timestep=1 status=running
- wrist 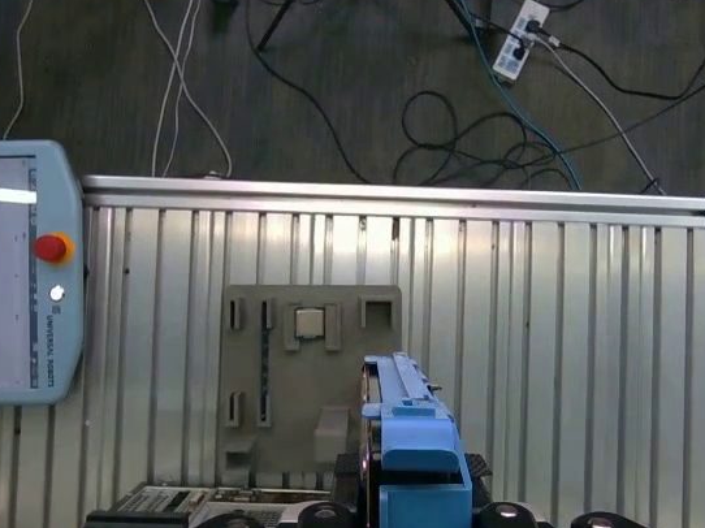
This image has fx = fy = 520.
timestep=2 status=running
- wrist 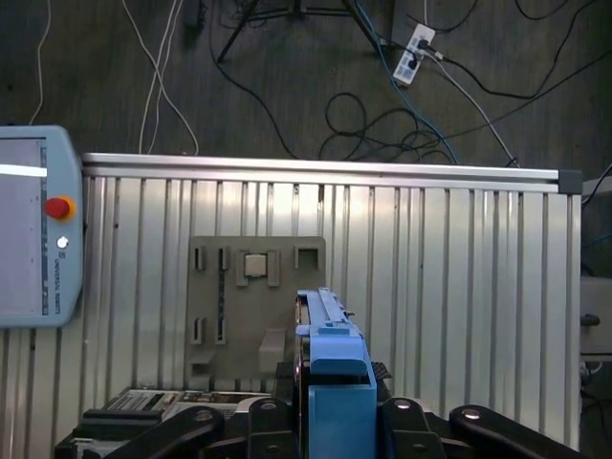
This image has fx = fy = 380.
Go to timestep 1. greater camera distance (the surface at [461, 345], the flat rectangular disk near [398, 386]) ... The surface at [461, 345].
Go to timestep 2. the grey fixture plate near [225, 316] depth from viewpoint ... 22.7 inches.
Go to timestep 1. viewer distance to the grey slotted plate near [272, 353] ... 23.8 inches.
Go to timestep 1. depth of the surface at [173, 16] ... 59.6 inches.
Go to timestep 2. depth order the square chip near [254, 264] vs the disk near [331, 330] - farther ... The square chip.
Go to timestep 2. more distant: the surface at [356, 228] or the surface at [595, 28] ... The surface at [595, 28].
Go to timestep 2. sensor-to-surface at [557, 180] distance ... 23.8 inches.
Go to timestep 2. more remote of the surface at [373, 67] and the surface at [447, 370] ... The surface at [373, 67].
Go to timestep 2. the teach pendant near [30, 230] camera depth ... 21.7 inches.
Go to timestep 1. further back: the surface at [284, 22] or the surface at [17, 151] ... The surface at [284, 22].
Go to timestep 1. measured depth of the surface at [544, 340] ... 23.9 inches.
